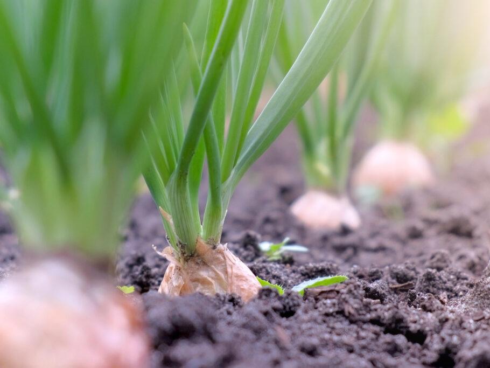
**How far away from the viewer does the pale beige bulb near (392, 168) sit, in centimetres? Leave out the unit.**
70.1

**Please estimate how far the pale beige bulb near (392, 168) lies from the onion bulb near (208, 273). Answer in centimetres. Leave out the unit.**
39.0

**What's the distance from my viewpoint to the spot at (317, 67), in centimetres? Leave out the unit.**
33.0

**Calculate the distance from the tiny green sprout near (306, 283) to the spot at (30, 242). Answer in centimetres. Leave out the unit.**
11.5

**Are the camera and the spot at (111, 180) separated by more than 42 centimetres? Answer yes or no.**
no

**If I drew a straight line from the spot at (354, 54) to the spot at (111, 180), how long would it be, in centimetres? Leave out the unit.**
33.8

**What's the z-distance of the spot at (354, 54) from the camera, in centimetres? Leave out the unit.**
58.5

